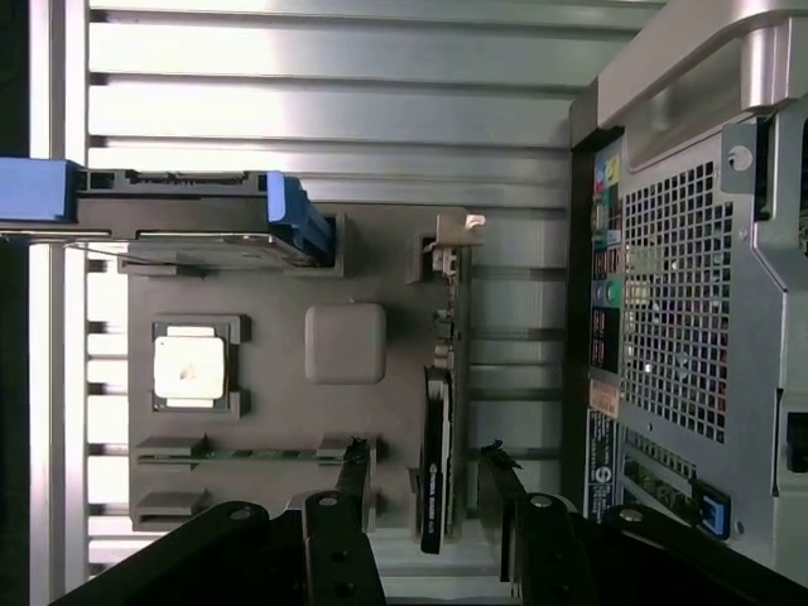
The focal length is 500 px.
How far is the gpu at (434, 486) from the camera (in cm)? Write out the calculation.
Real size ≈ 9.4 cm
Opposite edges: (431, 553), (440, 369)
Apparent size = √((440 − 431)² + (553 − 369)²) = 184 px
Distance from the camera = focal length × real size ÷ apparent size = 500 × 9.4 ÷ 184 = 25.5 cm
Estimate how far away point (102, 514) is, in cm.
32.5
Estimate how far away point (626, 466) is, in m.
0.298
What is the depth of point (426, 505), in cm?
25.0
